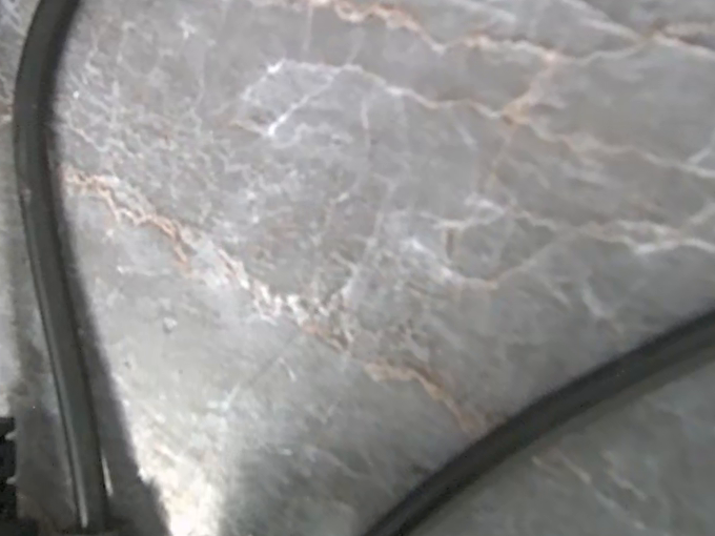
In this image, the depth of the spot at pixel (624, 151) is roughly 3.9 inches.
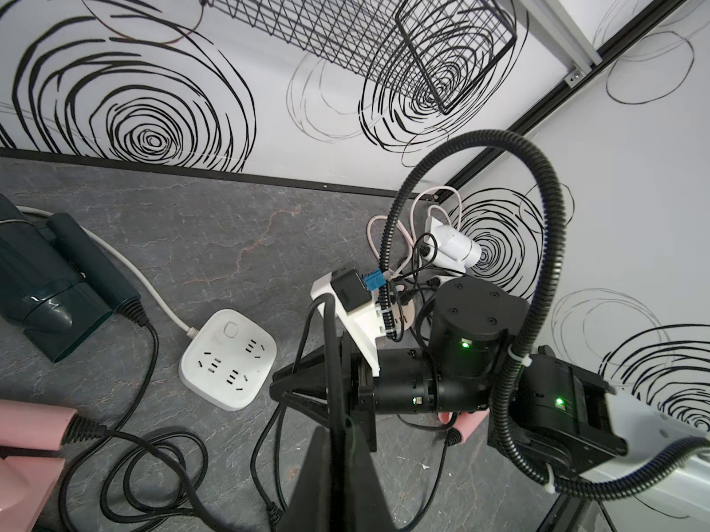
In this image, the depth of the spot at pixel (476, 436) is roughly 22.9 inches.
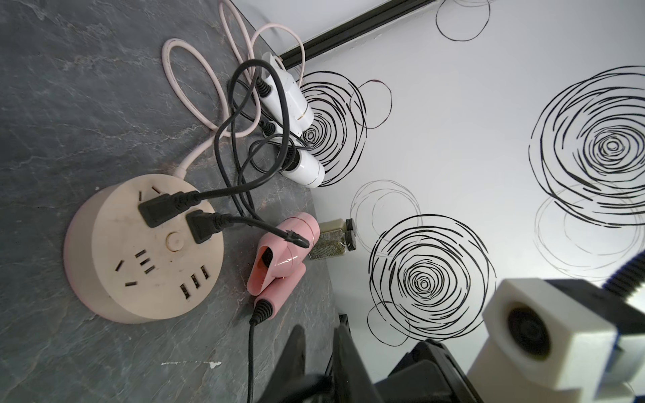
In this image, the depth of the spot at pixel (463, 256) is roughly 22.7 inches.
